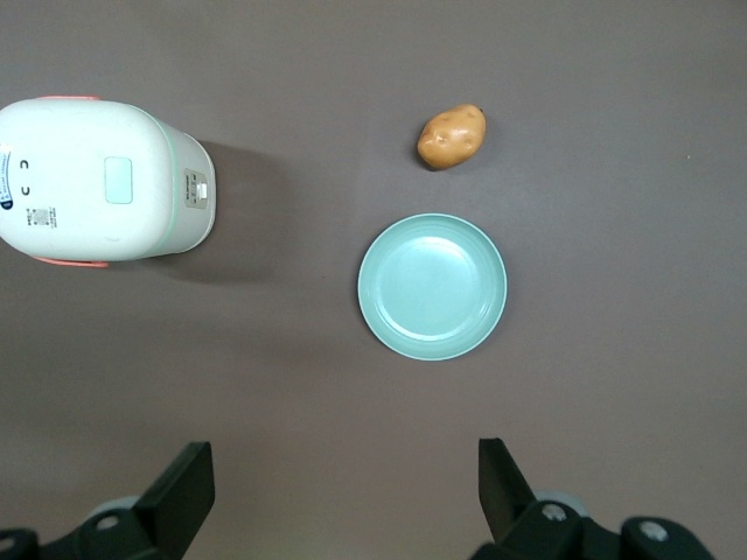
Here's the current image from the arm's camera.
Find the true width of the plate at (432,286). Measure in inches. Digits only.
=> 7.9
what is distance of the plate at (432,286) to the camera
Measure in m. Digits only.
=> 0.618
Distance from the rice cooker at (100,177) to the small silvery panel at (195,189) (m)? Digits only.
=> 0.105
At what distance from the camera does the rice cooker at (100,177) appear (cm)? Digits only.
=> 43.6
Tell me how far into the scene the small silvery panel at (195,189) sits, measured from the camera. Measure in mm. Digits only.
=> 525
